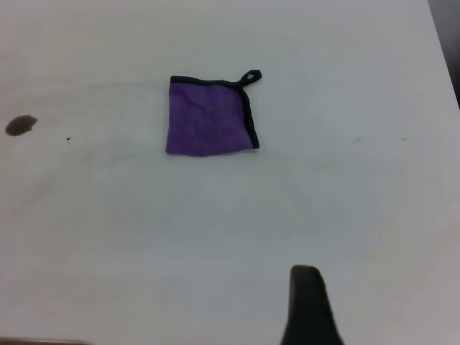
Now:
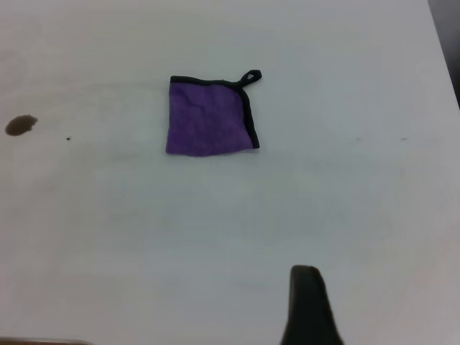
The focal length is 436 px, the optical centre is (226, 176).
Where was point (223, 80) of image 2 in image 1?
[223, 80]
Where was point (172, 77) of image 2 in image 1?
[172, 78]
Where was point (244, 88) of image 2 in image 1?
[244, 88]
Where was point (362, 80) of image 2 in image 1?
[362, 80]
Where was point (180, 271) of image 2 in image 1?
[180, 271]
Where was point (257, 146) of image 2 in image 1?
[257, 147]
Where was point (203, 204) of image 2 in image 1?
[203, 204]
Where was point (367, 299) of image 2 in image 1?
[367, 299]
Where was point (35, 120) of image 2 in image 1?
[35, 120]
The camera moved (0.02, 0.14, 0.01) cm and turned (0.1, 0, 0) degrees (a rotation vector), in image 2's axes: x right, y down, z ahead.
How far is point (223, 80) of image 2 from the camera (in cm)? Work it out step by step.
Same point in image 1: (223, 80)
Lens distortion: small
Without the rotation = (223, 80) rotated by (-0.1, 0, 0) degrees = (223, 81)
Shift in y = 81 - 80 = 1 px, too small to triangulate
Depth ~ 60.7 cm
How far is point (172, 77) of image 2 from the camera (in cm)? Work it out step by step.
Same point in image 1: (172, 78)
Lens distortion: small
Without the rotation = (172, 78) rotated by (-0.1, 0, 0) degrees = (172, 79)
Shift in y = 79 - 77 = 2 px, too small to triangulate
Depth ~ 59.3 cm
